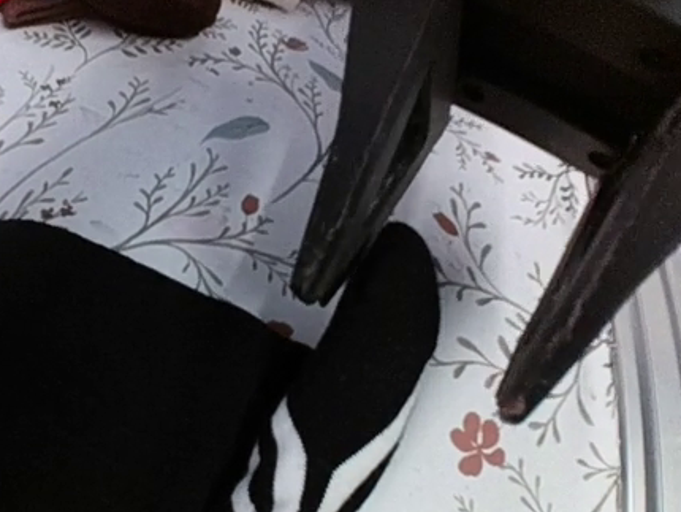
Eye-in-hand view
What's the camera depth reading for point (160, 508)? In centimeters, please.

9.2 centimetres

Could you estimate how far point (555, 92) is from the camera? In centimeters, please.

12.5 centimetres

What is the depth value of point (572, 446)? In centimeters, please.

14.9 centimetres

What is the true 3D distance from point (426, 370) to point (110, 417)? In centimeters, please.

8.5 centimetres

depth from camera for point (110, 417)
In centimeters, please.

9.8 centimetres

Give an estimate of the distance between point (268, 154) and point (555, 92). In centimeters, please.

9.2 centimetres

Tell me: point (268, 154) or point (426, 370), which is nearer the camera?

point (426, 370)

